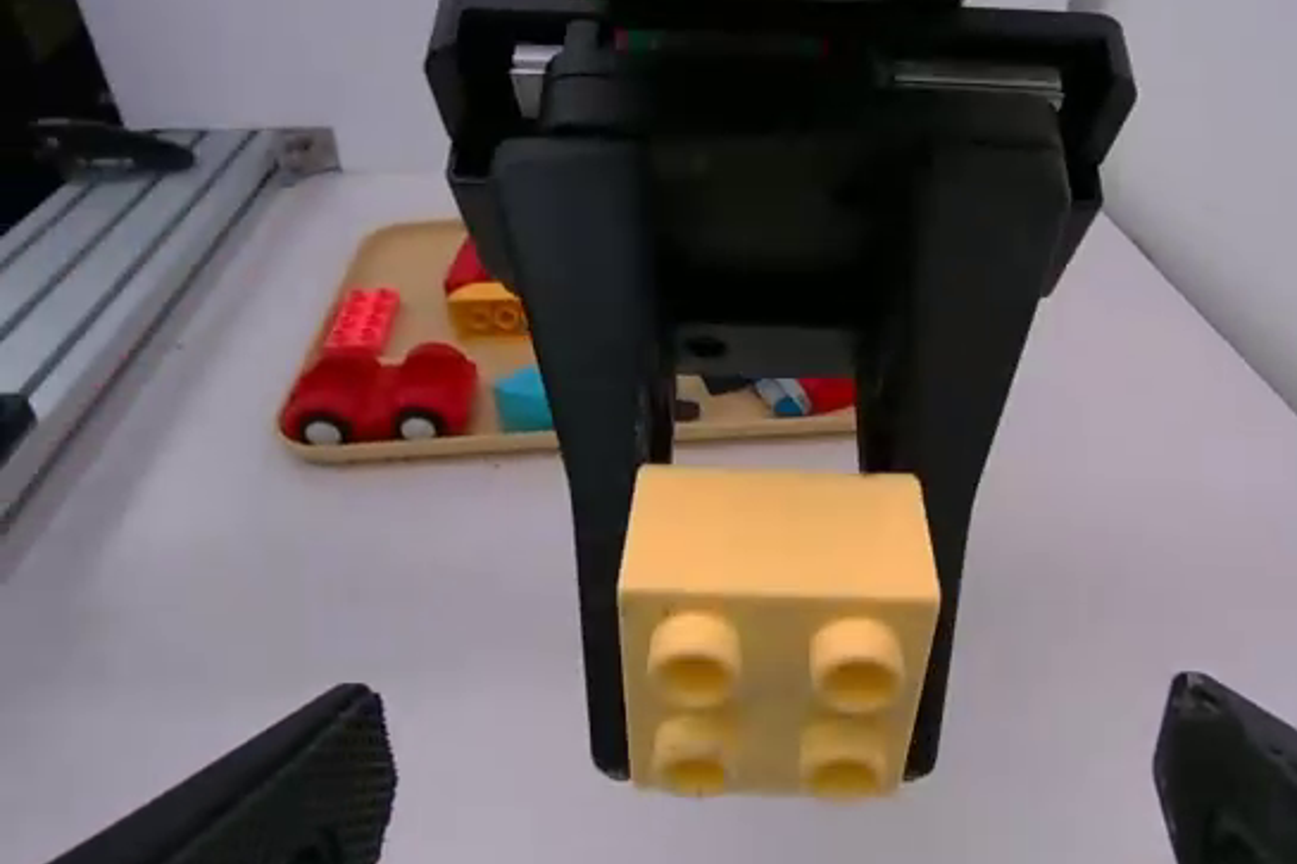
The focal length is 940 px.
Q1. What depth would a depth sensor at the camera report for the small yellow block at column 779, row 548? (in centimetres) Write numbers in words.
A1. Ten centimetres.

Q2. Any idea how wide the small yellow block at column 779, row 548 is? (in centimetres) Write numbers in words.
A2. Three centimetres.

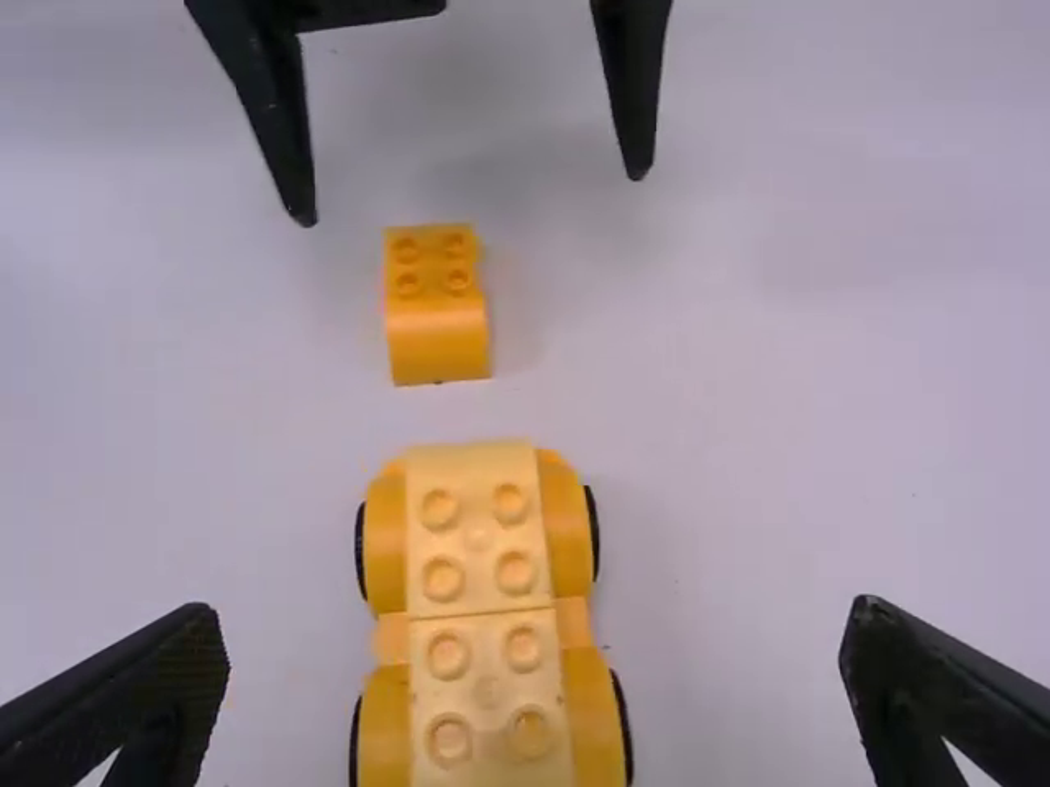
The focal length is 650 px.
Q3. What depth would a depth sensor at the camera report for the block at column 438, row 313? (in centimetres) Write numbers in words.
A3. Twenty centimetres.

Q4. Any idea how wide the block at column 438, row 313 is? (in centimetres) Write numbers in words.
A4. Three centimetres.

